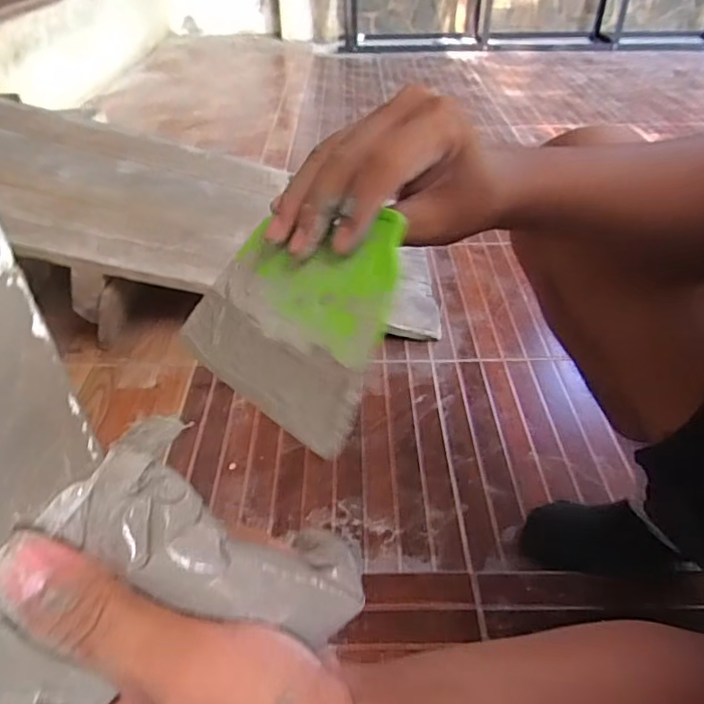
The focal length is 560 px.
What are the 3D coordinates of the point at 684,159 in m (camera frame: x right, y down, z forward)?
(0.212, -0.123, 0.361)

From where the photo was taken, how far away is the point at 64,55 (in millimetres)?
1929

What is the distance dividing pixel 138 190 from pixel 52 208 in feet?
0.553

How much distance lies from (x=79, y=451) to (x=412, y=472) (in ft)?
1.473

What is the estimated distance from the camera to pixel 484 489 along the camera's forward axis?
29.57 inches

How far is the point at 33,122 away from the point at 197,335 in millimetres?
1130

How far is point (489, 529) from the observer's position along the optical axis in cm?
70.6

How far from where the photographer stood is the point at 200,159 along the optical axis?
1.239 meters

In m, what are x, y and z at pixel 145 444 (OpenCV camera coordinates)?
(-0.057, 0.025, 0.155)

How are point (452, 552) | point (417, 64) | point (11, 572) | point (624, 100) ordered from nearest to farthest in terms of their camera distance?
1. point (11, 572)
2. point (452, 552)
3. point (624, 100)
4. point (417, 64)

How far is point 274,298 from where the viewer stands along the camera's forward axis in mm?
274

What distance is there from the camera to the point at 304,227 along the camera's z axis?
10.27 inches

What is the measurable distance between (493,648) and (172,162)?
116.6cm

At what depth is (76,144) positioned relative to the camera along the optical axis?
113.8 centimetres

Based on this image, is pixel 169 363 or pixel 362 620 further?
pixel 169 363

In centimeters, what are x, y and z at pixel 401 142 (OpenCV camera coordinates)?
(2.2, -9.1, 24.6)

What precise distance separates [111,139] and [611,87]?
2.048m

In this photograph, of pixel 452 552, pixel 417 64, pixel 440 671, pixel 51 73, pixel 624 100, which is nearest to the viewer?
pixel 440 671

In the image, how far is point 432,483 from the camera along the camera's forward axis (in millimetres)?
761

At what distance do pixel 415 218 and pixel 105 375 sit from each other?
80.2cm

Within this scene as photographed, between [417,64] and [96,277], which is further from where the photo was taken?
[417,64]

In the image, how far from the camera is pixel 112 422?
0.845m
